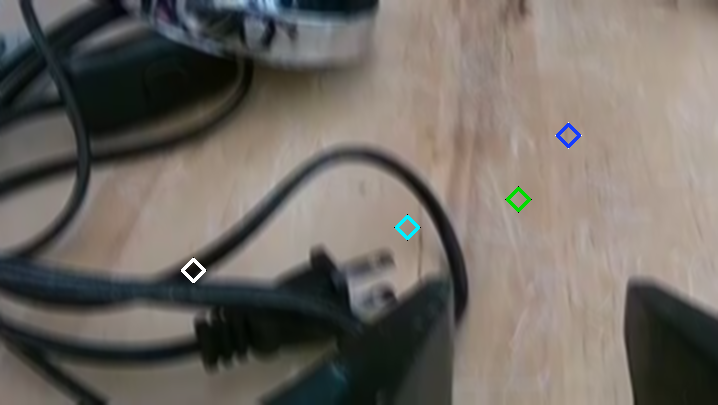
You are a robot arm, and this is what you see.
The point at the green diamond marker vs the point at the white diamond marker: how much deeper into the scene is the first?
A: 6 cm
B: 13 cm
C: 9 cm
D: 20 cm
A

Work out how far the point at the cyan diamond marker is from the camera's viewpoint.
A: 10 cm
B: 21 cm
B

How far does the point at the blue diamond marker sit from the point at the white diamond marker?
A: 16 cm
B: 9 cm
A

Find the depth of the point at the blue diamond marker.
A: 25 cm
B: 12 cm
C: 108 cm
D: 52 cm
A

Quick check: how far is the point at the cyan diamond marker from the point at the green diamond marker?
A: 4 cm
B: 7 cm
A

